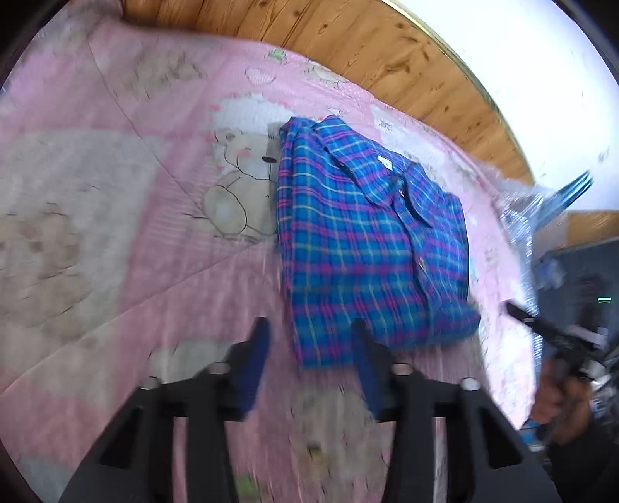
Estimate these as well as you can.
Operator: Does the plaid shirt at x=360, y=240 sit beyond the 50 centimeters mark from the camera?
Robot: no
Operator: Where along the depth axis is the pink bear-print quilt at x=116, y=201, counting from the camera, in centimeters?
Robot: The camera is 13.4 centimeters from the pink bear-print quilt at x=116, y=201.
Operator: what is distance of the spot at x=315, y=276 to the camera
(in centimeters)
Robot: About 17.0 centimeters from the camera.
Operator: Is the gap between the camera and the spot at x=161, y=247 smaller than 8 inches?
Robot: yes
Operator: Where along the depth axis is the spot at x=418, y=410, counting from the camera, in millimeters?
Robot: Close to 54 millimeters.
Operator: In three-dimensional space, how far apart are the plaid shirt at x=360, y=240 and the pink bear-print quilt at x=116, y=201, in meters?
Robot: Somewhere around 0.202 meters.
